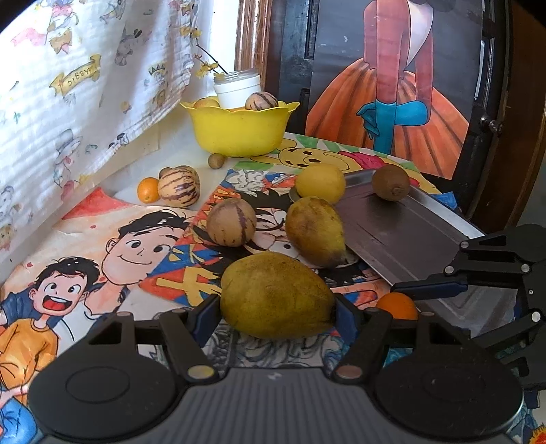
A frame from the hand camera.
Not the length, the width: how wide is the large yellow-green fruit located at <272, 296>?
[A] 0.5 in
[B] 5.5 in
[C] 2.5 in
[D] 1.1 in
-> C
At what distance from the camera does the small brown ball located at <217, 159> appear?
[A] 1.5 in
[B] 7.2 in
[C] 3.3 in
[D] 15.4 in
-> D
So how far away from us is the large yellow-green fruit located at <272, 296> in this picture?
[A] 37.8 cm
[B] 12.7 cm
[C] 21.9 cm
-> B
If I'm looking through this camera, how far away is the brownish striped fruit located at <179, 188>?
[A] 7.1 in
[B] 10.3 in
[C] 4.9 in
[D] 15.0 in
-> B
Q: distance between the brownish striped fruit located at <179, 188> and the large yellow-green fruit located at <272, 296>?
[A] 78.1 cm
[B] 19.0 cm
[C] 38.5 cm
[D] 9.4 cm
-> B
